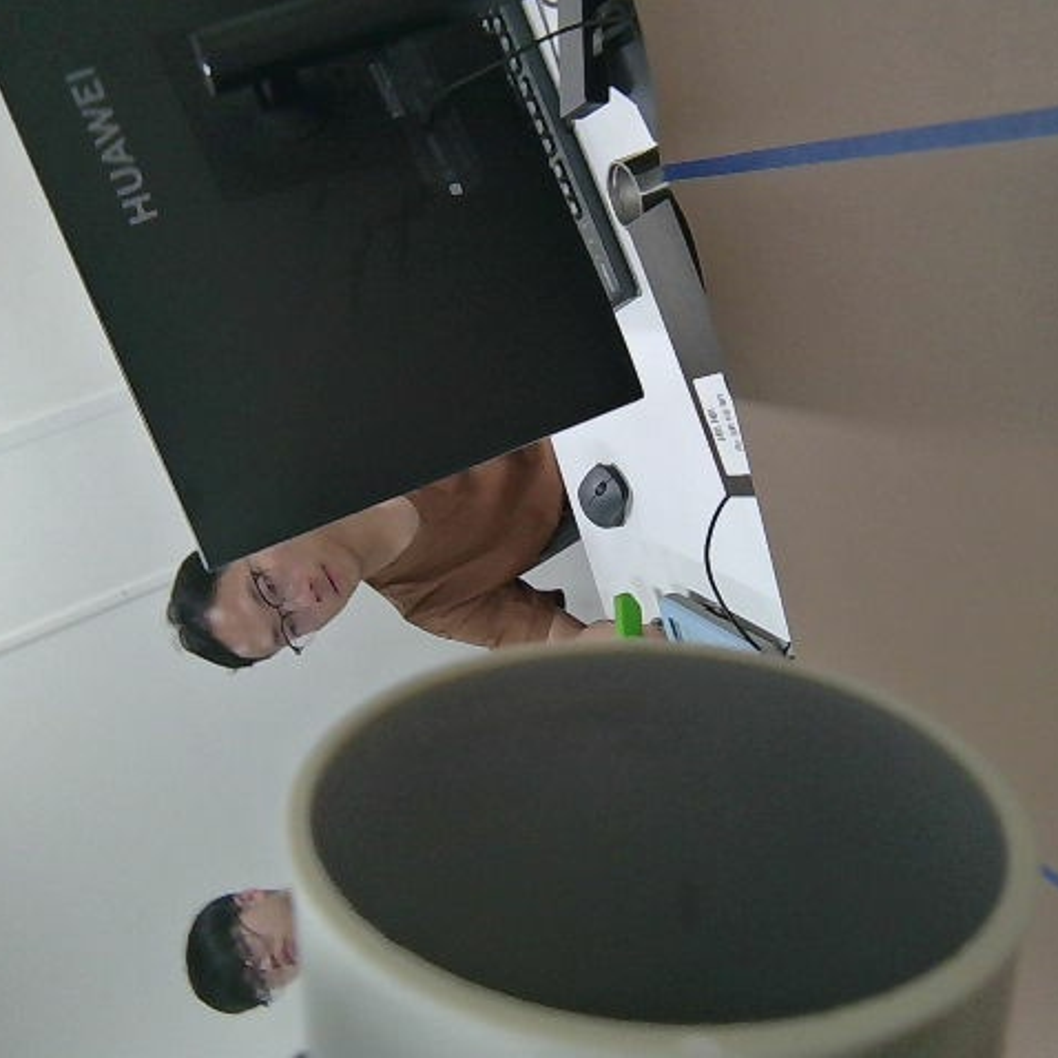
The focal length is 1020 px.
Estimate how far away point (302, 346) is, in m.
0.65
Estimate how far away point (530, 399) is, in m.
0.69
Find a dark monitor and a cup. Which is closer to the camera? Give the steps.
Dark monitor: pixel (344, 242), depth ≈ 66.0 cm
Cup: pixel (651, 846), depth ≈ 15.7 cm
Depths: 15.7 < 66.0
Answer: cup
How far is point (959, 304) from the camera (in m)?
0.46
